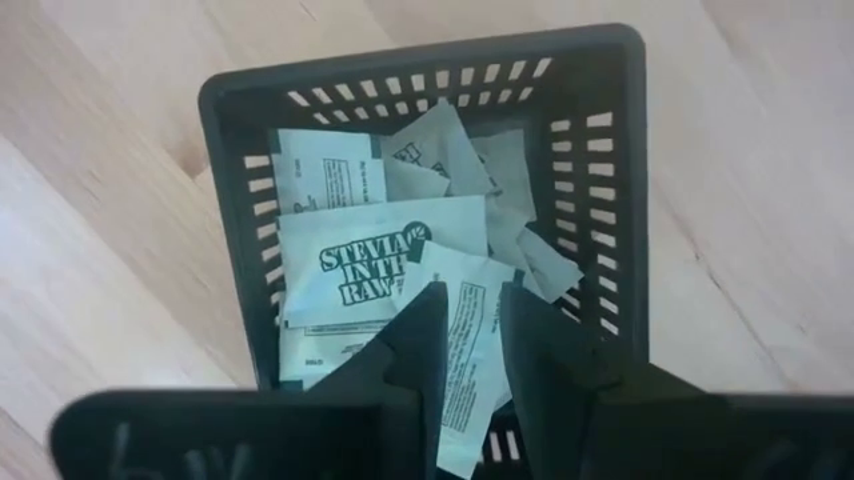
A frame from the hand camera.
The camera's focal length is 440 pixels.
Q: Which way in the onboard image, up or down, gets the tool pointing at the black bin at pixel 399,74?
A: Up
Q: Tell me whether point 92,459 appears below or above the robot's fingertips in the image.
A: Below
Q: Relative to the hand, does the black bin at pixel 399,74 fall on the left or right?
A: Left
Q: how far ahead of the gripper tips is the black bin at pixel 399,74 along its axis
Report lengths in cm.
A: 2.8 cm
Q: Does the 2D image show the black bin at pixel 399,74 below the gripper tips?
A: No
